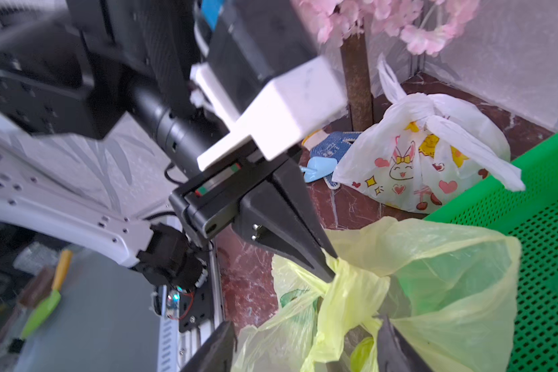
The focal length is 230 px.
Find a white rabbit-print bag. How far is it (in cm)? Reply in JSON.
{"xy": [421, 163], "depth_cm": 37.8}
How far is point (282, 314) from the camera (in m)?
0.182
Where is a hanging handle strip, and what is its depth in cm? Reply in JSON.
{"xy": [333, 333], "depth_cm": 14.3}
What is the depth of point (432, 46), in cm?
31.8
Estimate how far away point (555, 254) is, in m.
0.317
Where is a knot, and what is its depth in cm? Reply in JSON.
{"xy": [424, 110], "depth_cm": 34.7}
